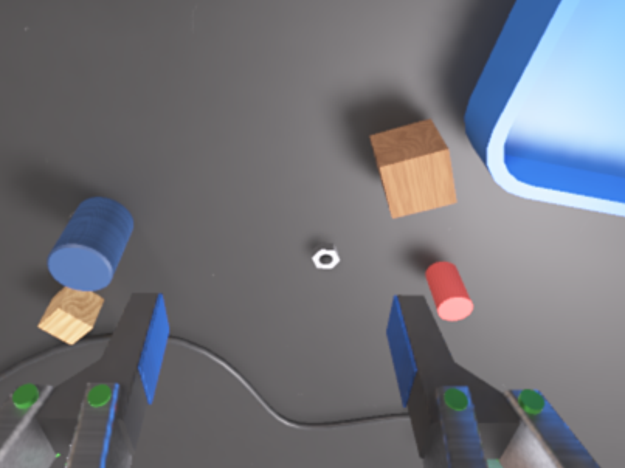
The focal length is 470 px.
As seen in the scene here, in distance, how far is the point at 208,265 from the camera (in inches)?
10.64

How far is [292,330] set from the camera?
1.018 feet

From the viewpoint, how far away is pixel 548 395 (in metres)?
0.368

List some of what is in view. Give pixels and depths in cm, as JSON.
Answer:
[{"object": "block", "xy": [414, 168], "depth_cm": 20.1}, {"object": "cap", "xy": [448, 290], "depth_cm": 26.0}, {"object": "cylinder", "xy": [90, 245], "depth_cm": 20.8}, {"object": "nut", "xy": [328, 259], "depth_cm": 26.8}]

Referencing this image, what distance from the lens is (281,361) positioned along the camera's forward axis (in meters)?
0.331

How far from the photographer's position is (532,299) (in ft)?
0.986

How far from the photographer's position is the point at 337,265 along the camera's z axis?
0.275 metres
